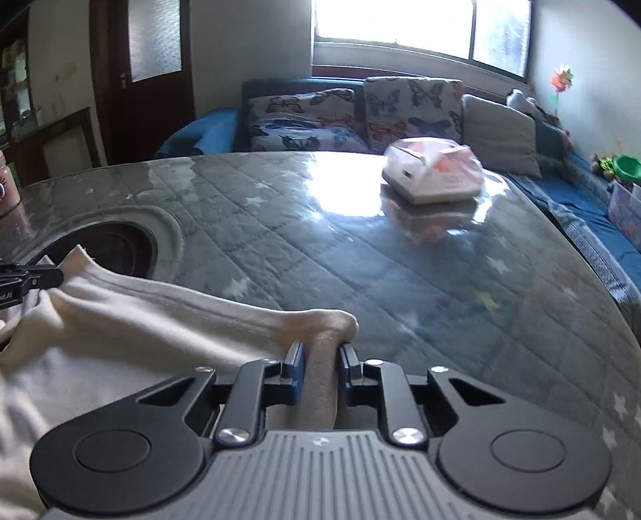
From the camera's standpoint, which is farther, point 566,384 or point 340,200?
point 340,200

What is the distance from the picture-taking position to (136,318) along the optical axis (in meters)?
0.154

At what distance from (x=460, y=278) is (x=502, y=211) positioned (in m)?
0.183

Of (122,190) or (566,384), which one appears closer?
(566,384)

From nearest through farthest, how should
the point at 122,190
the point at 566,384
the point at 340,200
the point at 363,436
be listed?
the point at 363,436, the point at 566,384, the point at 340,200, the point at 122,190

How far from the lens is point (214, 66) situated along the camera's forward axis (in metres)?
1.445

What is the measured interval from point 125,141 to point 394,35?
2.383 m

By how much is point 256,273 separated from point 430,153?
0.801 feet

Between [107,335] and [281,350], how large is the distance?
116 mm

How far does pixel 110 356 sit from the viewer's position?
14.6cm

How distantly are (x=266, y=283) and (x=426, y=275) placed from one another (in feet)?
0.424

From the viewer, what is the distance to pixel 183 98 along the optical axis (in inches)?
65.46

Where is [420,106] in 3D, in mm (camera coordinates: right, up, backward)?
(571, 974, -1430)

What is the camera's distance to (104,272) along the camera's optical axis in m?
0.192

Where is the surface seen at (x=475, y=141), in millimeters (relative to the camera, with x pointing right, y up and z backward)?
(937, 824, -1488)

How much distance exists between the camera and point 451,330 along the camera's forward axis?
192 mm

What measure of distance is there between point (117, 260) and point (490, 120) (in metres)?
1.969

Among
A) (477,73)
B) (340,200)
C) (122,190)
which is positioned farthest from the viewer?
(477,73)

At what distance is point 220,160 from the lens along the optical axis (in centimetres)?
43.8

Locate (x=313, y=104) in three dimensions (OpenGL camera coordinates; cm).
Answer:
(-3.5, 95.3, -144.8)

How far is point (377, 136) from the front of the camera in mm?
1507

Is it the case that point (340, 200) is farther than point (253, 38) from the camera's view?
No

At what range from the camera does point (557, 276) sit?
9.47 inches
